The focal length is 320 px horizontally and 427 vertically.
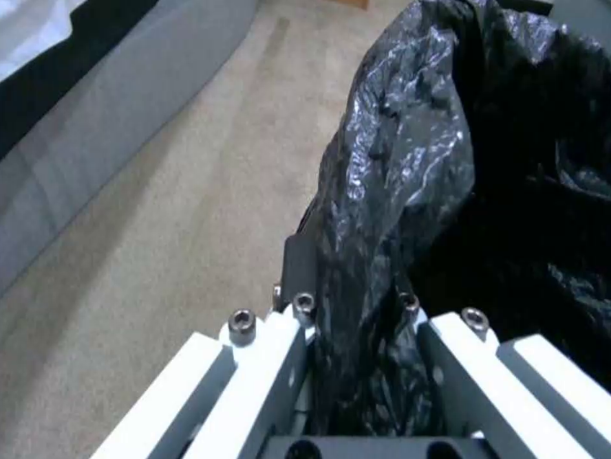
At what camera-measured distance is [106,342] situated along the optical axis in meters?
0.483

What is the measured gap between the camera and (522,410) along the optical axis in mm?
64

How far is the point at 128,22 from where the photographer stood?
22.43 inches

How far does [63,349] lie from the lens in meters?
0.470

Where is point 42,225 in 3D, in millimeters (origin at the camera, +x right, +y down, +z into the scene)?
(-435, -5, 523)

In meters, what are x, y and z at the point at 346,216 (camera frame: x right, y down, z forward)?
(0.013, -0.003, 0.103)

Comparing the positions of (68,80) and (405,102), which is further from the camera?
(68,80)

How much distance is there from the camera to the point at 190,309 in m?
0.527

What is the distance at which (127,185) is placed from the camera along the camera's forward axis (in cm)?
64.7

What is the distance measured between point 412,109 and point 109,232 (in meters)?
0.623

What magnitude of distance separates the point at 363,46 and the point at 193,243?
81.8 centimetres

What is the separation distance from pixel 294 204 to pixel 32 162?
1.431ft

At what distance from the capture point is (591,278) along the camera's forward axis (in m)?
0.199

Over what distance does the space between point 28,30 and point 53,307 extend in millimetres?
317

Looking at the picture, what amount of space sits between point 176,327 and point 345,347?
1.560ft

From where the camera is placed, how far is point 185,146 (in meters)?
0.728

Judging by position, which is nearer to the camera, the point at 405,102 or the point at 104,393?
the point at 405,102

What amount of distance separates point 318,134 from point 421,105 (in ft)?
2.342

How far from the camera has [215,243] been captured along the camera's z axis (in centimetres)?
60.1

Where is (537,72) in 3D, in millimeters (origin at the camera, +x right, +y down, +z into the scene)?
(109, -55, 147)

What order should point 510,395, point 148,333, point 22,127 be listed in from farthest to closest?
1. point 148,333
2. point 22,127
3. point 510,395

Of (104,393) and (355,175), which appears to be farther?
(104,393)

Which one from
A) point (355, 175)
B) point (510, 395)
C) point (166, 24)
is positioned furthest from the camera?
point (166, 24)
